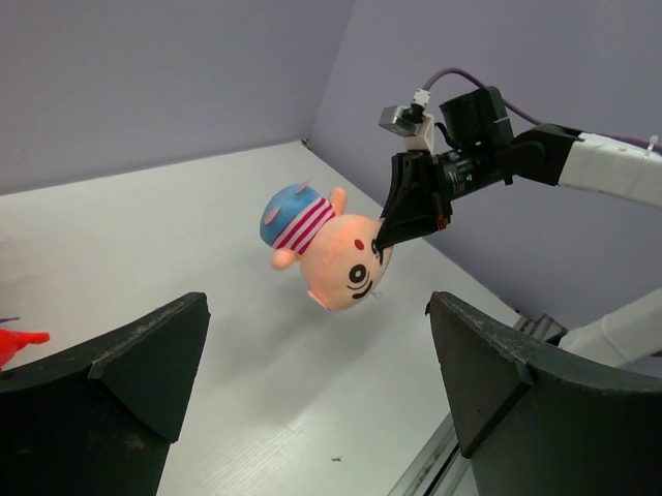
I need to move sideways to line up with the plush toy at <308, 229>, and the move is two centimetres to the left.
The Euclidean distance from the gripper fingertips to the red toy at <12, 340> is twenty-nine centimetres.
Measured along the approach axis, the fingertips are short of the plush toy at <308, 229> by twenty-four centimetres.
